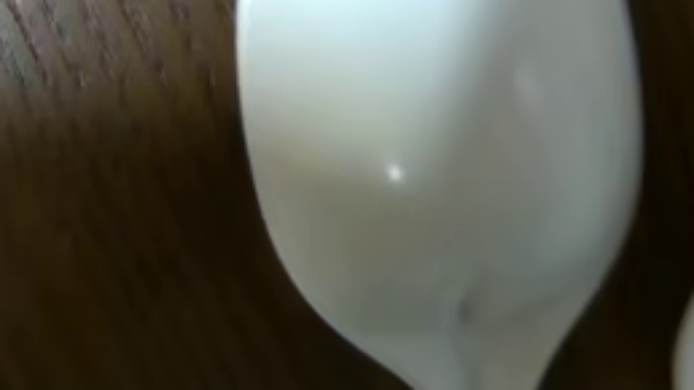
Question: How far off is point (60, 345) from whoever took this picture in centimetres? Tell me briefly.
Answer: 9.0 cm.

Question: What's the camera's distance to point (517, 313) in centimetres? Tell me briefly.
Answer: Maybe 9.7 cm.

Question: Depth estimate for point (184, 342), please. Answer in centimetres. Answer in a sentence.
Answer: That's 9.2 cm.

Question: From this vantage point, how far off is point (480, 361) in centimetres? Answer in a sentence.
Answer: That's 9.8 cm.

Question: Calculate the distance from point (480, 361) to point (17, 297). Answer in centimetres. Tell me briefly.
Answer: approx 5.1 cm

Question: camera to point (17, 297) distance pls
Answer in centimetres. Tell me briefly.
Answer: Roughly 8.8 cm from the viewpoint.

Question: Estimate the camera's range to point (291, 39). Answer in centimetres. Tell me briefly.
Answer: Estimated at 8.2 cm.

